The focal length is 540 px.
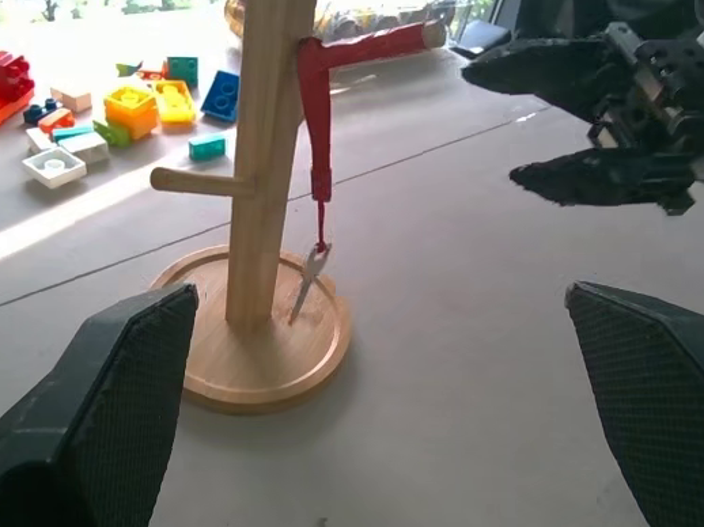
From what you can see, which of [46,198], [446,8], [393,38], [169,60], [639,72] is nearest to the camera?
[393,38]

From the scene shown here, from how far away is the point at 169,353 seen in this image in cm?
8.6

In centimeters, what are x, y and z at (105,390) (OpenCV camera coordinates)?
(-3.0, 1.5, 6.4)

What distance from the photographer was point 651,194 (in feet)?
0.834

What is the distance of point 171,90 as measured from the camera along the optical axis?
0.522m

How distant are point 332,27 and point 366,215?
29.7cm

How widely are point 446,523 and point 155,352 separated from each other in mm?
227

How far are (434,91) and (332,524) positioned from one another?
578 mm

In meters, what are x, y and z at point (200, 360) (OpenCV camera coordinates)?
(-0.085, 0.055, 0.297)

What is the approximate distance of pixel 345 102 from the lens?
24.34 inches

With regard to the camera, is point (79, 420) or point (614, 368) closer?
point (79, 420)

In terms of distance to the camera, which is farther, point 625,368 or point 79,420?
point 625,368

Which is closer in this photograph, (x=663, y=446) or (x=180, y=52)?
(x=663, y=446)

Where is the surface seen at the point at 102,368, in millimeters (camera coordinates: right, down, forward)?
(-31, 13, 66)

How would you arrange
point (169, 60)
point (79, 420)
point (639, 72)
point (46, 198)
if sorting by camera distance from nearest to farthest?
point (79, 420)
point (639, 72)
point (46, 198)
point (169, 60)

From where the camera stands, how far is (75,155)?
1.373 feet

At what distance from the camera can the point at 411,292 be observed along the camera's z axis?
1.272ft

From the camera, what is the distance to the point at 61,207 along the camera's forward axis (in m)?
0.380

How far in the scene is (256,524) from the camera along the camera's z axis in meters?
0.239

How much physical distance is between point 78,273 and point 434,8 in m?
0.619

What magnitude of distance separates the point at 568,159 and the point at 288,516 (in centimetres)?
21.2

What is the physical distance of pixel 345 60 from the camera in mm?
216

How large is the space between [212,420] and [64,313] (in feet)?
0.377
